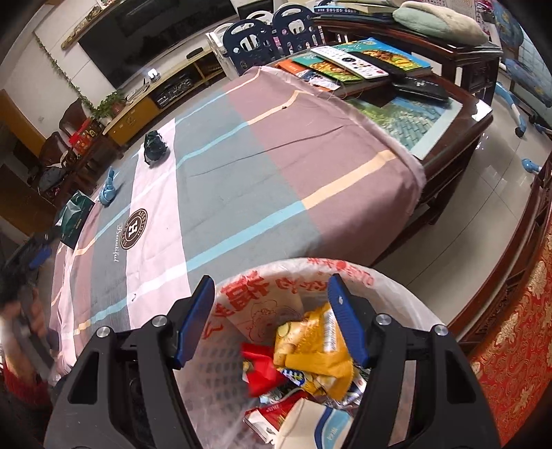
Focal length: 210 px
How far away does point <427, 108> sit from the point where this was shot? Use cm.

23.9

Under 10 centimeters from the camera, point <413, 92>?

No

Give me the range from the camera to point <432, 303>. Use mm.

468

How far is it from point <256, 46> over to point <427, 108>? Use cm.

142.2

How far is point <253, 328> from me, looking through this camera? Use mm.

239

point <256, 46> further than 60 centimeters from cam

Yes

